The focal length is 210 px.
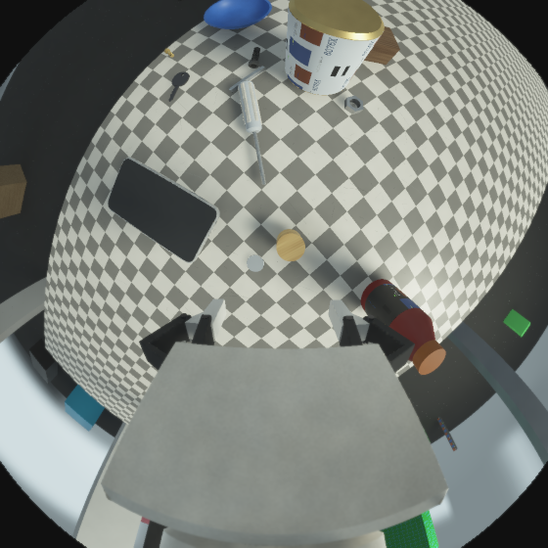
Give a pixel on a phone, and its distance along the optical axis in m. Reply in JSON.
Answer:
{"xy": [162, 209], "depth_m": 0.206}

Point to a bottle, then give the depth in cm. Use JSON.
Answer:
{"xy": [404, 322], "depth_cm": 15.9}

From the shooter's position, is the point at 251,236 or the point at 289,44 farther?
the point at 251,236

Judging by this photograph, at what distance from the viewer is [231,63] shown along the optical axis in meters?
0.148

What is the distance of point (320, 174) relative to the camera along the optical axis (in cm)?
19.9

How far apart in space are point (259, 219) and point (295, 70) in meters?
0.168

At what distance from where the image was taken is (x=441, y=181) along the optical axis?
0.622 ft

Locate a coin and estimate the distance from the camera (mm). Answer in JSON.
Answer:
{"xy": [254, 263], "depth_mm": 233}

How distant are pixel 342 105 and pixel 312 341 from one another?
302 mm

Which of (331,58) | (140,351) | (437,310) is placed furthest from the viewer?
(140,351)

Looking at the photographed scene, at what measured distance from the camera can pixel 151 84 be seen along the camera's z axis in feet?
0.495

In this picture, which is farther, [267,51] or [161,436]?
[267,51]

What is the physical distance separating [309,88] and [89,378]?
0.766m

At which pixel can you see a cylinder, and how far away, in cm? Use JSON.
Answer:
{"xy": [290, 245], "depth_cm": 19.7}

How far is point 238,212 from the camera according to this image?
0.215 meters

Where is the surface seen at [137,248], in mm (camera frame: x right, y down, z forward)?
(-181, -34, 230)

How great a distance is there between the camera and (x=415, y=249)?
0.224 meters

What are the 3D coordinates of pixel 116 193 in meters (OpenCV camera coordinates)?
(-0.201, -0.103, 0.196)

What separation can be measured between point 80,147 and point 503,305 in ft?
10.646

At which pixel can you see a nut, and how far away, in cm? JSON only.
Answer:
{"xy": [355, 102], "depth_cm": 16.2}

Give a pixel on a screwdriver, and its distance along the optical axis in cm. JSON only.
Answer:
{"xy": [251, 116], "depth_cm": 16.3}

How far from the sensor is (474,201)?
7.58 inches

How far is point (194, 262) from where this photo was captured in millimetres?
236
